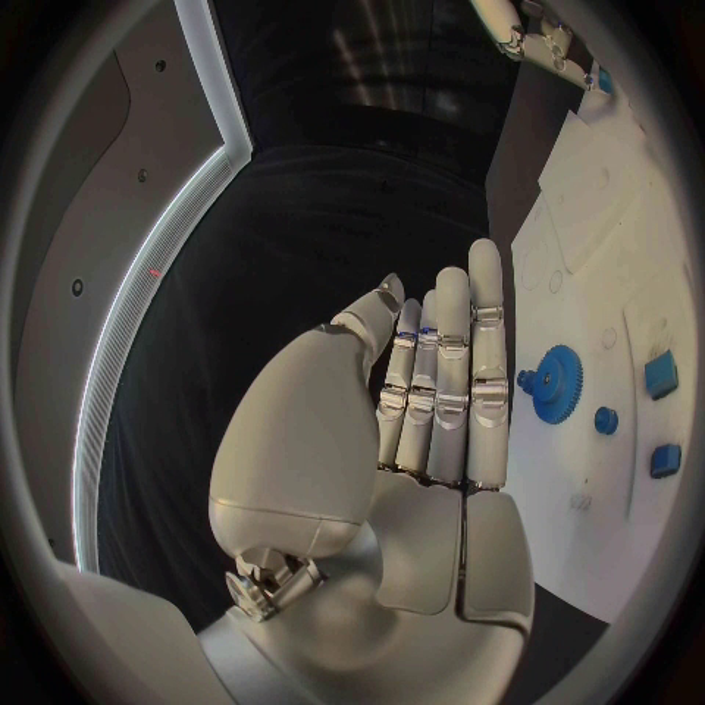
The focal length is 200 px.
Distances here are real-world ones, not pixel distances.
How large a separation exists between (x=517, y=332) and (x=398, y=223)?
64.2 centimetres

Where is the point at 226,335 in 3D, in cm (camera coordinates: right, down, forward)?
(-49.1, -5.8, 67.3)

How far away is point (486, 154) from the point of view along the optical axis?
0.73 m

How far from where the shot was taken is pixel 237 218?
885 mm

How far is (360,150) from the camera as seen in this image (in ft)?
3.11

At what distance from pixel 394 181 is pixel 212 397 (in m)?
1.09

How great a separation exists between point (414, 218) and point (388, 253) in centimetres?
20.9

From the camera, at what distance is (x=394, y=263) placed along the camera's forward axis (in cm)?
68.9

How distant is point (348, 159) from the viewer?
3.038ft

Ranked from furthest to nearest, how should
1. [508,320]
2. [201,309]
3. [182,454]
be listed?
[201,309], [182,454], [508,320]

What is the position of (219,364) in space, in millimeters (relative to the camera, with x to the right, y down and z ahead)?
(-502, 31, 641)

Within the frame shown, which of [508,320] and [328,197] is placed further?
[328,197]

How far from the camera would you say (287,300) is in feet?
2.26

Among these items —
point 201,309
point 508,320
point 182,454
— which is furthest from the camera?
point 201,309

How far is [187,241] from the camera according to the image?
903mm

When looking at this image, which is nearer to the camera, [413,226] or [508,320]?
[508,320]

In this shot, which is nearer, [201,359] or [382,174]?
[201,359]

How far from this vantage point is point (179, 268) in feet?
2.75

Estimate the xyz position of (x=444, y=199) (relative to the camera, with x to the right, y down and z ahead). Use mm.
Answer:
(417, -585, 780)

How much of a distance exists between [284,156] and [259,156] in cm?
27.3

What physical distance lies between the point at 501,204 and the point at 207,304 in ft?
3.50

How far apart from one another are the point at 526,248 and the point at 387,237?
559 mm

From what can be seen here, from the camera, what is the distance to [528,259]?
23.8cm
